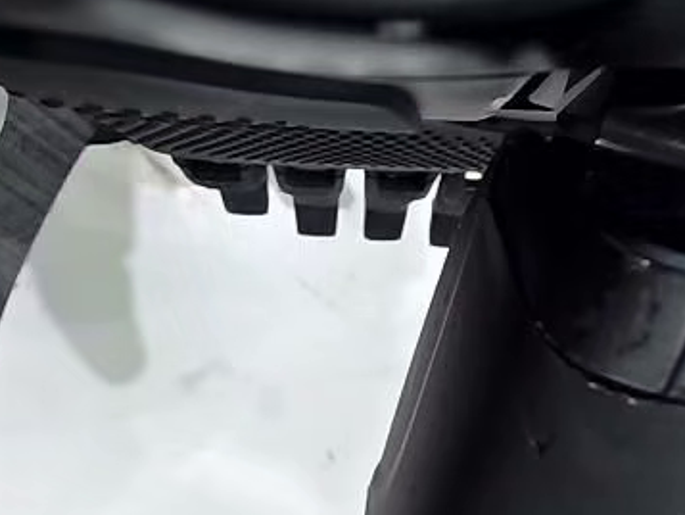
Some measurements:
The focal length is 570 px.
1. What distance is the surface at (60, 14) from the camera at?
Roughly 0.050 metres.
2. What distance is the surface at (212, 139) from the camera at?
Roughly 0.084 metres.
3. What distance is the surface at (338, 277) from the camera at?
Roughly 0.282 metres.
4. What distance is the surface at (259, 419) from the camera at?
Roughly 0.284 metres.
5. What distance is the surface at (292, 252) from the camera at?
Roughly 0.272 metres.
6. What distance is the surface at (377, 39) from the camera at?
Roughly 0.047 metres.
